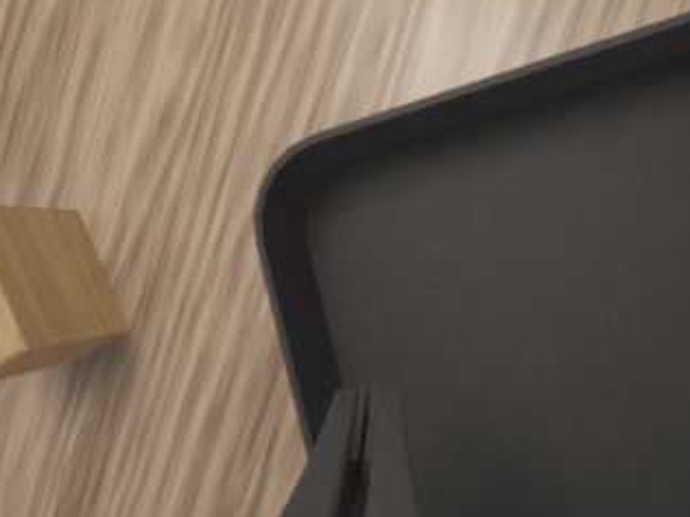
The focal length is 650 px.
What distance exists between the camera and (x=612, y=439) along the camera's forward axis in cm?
19.6

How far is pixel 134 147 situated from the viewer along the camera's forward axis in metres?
0.258

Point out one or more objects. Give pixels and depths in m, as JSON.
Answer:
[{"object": "block", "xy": [12, 291], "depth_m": 0.220}, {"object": "tray", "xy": [636, 358], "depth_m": 0.193}]

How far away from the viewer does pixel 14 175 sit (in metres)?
0.279

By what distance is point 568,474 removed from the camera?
0.201m

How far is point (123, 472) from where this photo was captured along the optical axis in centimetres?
26.4
